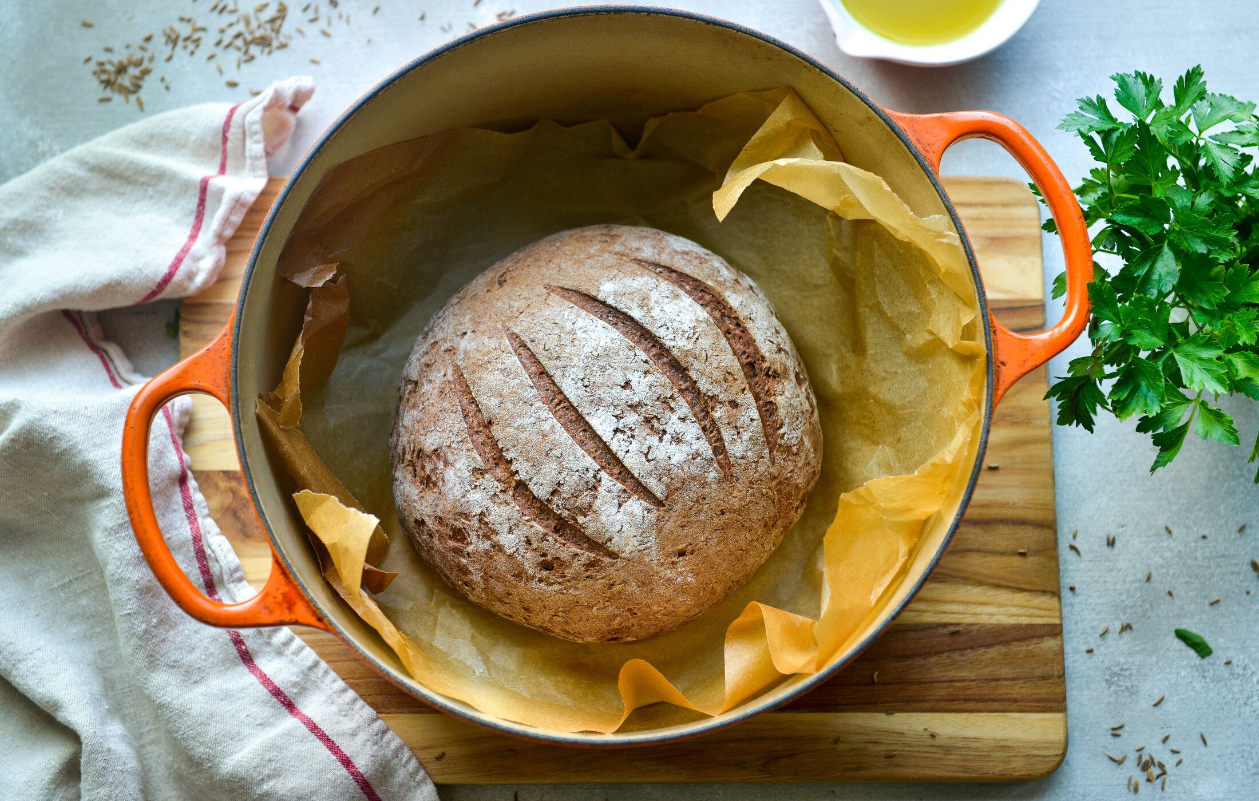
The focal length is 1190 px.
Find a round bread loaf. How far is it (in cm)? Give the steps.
Position in the image: (603, 433)
Edges: (403, 524), (792, 347)
Apparent size = sqrt((792 - 403)^2 + (524 - 347)^2) = 427 px
Actual size ≈ 15.6 cm
Depth = focal length * actual size / apparent size = 1190 * 15.6 / 427 = 43.5 cm
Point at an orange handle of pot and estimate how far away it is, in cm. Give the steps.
Position in the image: (145, 519)
Edges: (158, 376), (241, 627)
Apparent size = sqrt((241 - 158)^2 + (627 - 376)^2) = 264 px
Actual size ≈ 8.6 cm
Depth = focal length * actual size / apparent size = 1190 * 8.6 / 264 = 38.8 cm
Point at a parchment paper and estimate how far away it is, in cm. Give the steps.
Position in the image: (822, 296)
Edges: (288, 372), (978, 402)
Apparent size = sqrt((978 - 288)^2 + (402 - 372)^2) = 691 px
Actual size ≈ 26.9 cm
Depth = focal length * actual size / apparent size = 1190 * 26.9 / 691 = 46.3 cm
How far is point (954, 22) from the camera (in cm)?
51.0
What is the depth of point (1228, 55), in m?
0.517
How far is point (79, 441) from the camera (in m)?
0.465
